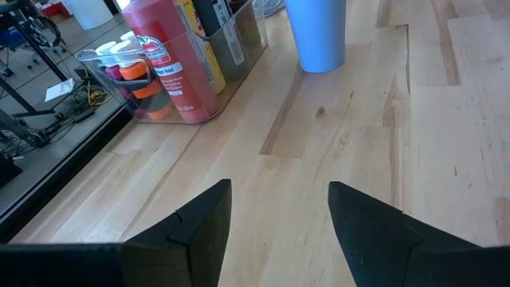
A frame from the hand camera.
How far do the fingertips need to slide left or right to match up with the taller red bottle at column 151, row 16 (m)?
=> Left: 0.106 m
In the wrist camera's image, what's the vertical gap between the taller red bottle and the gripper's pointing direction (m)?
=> Up: 0.087 m
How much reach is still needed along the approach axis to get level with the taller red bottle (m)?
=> 0.161 m
